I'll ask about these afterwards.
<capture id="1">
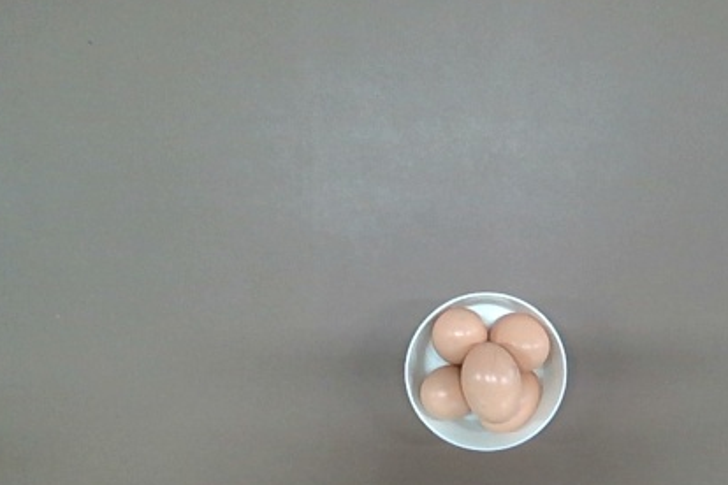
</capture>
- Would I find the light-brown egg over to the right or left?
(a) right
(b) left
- (a)
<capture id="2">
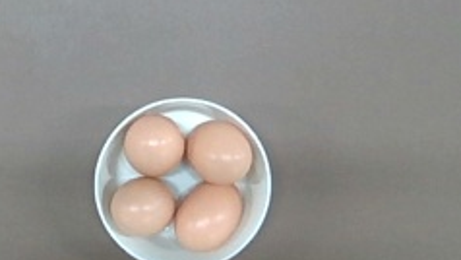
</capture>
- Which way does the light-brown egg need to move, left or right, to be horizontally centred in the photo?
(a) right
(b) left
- (a)
